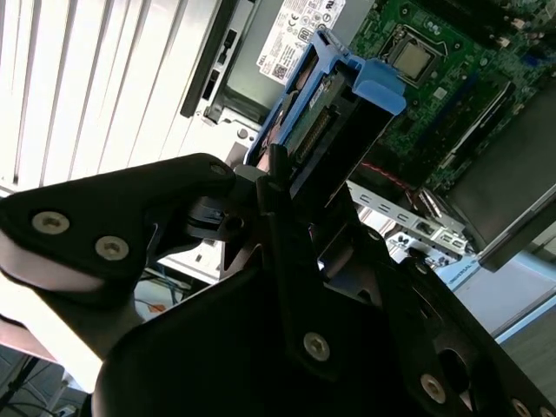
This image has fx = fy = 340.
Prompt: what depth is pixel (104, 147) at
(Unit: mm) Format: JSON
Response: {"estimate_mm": 507}

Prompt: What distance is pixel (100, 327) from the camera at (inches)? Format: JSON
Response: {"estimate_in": 2.6}

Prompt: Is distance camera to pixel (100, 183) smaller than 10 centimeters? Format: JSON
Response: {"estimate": true}

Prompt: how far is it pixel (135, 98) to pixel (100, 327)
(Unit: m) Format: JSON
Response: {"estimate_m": 0.463}

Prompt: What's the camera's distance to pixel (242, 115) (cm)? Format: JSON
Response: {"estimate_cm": 29.6}

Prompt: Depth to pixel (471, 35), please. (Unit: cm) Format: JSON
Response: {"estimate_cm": 38.3}

